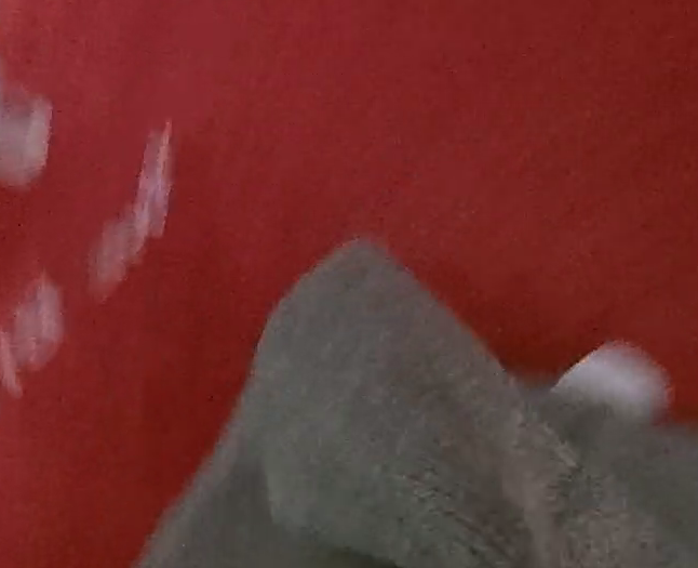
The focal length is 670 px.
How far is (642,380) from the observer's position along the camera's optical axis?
16.9 centimetres

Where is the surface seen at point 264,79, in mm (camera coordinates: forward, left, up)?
(271, 38, 87)

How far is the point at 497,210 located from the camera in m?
0.205

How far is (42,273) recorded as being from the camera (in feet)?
1.027

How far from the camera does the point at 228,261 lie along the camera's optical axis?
0.886ft

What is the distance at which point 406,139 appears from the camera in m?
0.227

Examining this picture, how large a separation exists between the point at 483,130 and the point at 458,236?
3.7 centimetres

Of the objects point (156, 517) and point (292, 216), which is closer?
point (156, 517)

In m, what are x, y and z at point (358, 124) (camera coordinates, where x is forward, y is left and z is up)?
(0.241, -0.001, 0.059)

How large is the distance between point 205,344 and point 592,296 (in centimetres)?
13.9

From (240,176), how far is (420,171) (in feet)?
0.296

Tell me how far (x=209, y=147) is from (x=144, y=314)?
0.079 m

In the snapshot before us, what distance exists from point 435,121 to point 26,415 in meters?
0.192

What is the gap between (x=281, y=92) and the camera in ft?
0.872

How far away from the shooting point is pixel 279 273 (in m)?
0.256

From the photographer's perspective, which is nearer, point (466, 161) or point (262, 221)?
point (466, 161)

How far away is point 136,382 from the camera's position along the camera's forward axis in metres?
0.241

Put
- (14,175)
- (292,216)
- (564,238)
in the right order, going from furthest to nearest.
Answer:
(14,175), (292,216), (564,238)

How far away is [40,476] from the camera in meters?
0.222

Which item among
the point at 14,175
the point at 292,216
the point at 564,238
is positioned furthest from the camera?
the point at 14,175

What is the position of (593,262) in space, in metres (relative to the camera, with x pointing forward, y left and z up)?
(0.186, -0.071, 0.008)

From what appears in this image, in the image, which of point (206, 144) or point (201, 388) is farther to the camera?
point (206, 144)

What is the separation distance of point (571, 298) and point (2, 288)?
0.925ft
